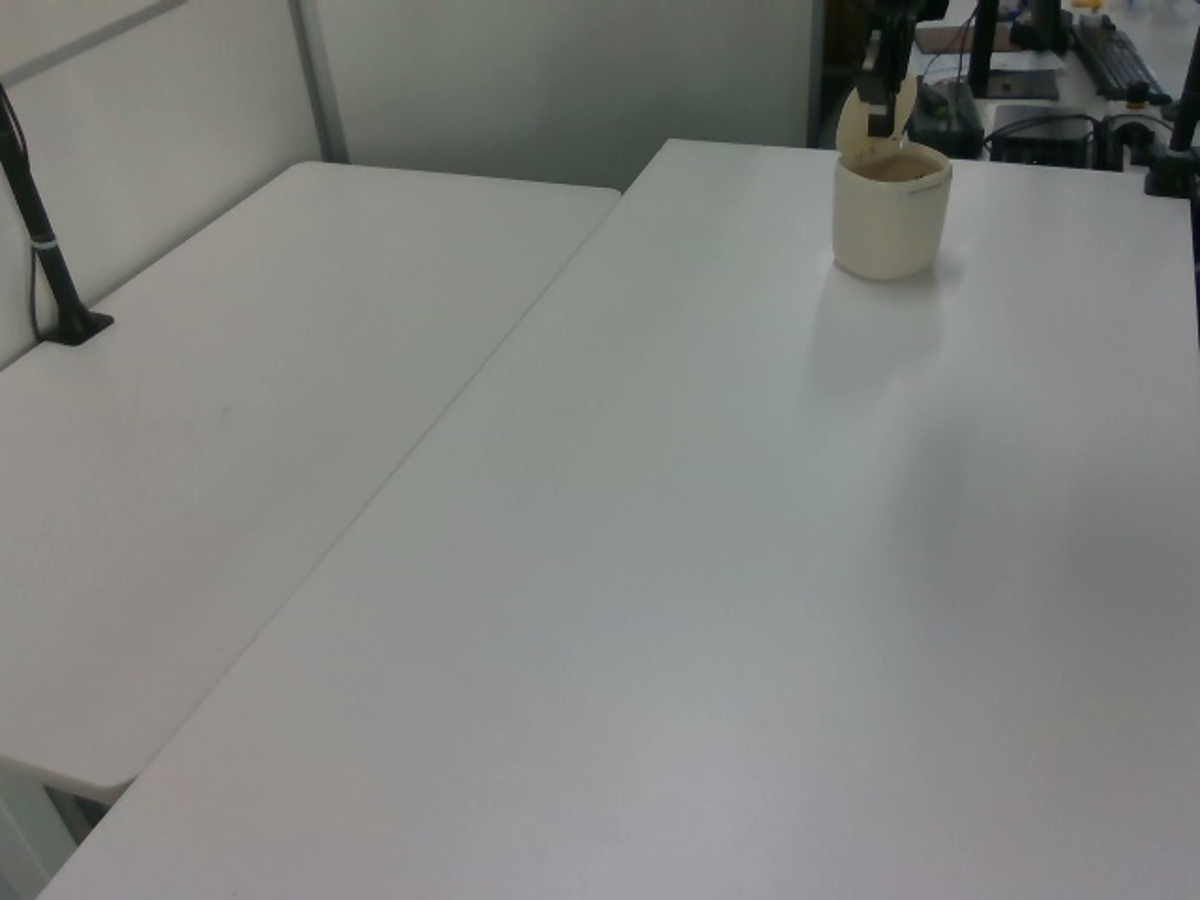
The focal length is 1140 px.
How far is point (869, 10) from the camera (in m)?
1.000
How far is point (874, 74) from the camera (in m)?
1.008
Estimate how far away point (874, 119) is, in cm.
108.4
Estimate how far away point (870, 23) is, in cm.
100.5
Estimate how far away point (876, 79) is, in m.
1.013
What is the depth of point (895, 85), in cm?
106.0
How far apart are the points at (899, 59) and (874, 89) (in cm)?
3.7
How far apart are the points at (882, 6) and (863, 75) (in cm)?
5.9
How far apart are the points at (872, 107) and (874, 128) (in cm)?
2.1
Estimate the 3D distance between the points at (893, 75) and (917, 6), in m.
0.069
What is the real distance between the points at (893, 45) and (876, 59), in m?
0.029
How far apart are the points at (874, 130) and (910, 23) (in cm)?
10.0
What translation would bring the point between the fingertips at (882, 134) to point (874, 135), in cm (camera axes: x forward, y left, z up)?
-0.3, 0.8, -0.3
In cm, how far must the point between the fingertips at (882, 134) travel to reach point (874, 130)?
1.8
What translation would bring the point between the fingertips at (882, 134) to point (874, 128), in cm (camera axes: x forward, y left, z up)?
-1.5, 1.1, 0.1
